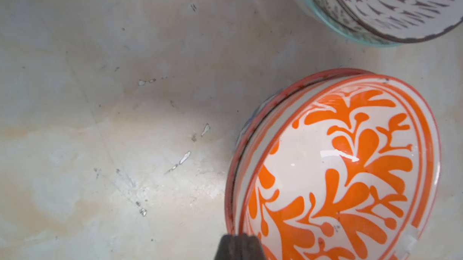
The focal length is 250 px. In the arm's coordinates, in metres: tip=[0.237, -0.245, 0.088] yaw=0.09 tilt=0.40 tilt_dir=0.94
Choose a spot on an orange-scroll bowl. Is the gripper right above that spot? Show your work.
Orange-scroll bowl: at (337, 192)
Where the gripper would land: (222, 219)
Gap right in the picture: about 0.080 m
Gap up in the picture: about -0.016 m, after correcting for the viewing angle (in raw pixels, the point is above the landing spot)
Picture right, in the arm's axes = (cos(yaw), sin(yaw)) = (cos(0.09), sin(0.09)) = (0.996, 0.090)
Picture up, in the arm's axes = (-sin(yaw), cos(yaw)) = (-0.090, 0.996)
Move = gap right * picture right + gap up * picture up = 0.080 * (0.996, 0.090) + (-0.016) * (-0.090, 0.996) = (0.081, -0.009) m
New position = tip + move = (0.237, -0.245) + (0.081, -0.009) = (0.318, -0.254) m
Distance to move = sqrt(0.081^2 + (-0.009)^2) = 0.081 m
Lined up (within 0.02 m)? 0.081 >= 0.02, so no
